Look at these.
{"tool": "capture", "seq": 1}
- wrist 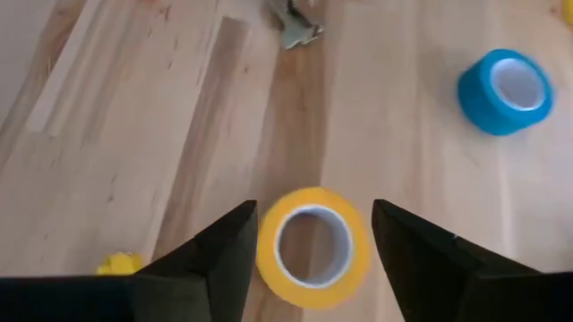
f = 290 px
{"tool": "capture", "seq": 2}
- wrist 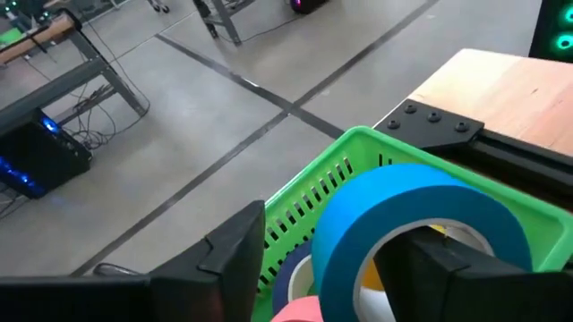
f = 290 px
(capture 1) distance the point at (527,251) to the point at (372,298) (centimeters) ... 12.0
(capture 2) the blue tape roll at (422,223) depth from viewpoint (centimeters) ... 7.8
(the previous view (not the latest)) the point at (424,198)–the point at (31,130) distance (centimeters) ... 24.4
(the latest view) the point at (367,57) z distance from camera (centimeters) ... 200.6
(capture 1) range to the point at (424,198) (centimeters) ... 19.6
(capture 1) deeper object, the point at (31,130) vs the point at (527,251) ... point at (527,251)
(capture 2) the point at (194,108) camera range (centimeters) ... 232.6
